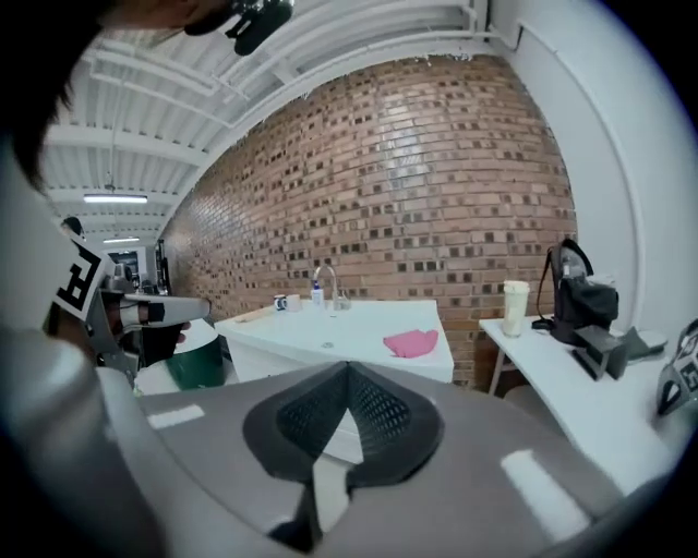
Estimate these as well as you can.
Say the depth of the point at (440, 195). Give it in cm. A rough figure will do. 69 cm or so.
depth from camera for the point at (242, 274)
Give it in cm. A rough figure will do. Close to 132 cm.
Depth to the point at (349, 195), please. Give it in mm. Close to 857 mm.
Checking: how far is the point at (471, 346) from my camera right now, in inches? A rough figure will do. I'd say 28 in.
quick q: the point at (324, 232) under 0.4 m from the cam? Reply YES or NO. NO
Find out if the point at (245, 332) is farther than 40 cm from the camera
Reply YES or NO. YES
